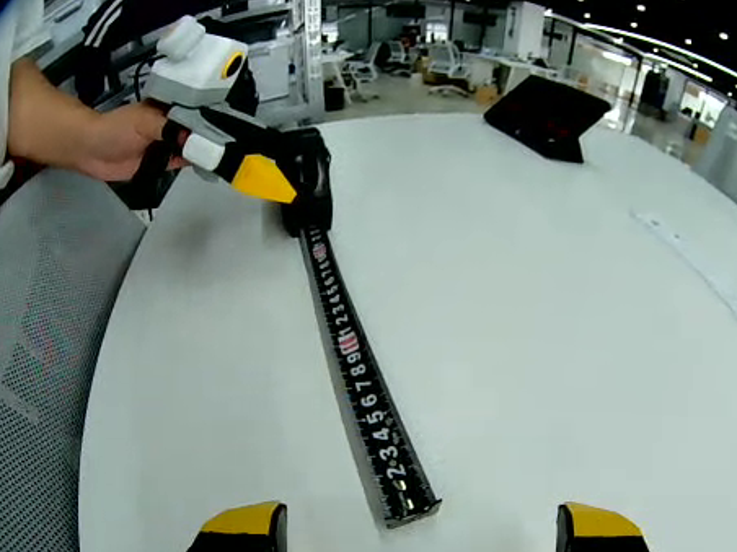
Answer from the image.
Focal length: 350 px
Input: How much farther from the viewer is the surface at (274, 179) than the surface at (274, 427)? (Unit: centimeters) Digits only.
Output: 6.4
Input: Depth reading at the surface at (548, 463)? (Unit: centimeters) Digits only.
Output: 13.9
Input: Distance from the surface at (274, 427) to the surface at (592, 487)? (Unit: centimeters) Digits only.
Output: 17.4
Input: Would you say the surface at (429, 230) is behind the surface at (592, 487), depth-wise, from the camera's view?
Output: yes
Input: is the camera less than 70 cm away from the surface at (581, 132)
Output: yes
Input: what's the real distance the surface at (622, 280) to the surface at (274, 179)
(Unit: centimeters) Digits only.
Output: 29.3
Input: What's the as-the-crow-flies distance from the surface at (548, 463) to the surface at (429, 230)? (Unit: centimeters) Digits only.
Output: 21.4
